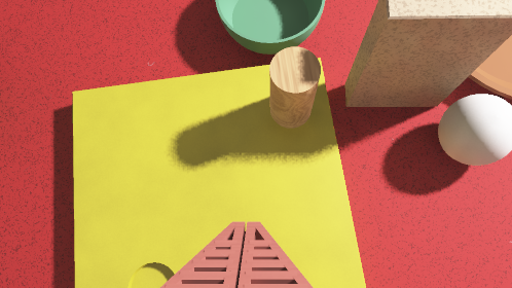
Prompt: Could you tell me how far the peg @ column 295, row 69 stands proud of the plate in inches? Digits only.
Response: 2

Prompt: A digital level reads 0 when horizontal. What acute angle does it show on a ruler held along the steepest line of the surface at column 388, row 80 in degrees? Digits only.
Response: 90

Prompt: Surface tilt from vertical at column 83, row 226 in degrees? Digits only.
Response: 90

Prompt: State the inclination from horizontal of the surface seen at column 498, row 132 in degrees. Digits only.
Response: 24

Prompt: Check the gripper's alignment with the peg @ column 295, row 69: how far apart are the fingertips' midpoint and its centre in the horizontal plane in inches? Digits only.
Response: 3

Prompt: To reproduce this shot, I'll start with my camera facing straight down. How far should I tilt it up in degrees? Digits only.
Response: 19

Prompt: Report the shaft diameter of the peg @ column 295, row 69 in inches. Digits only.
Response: 1

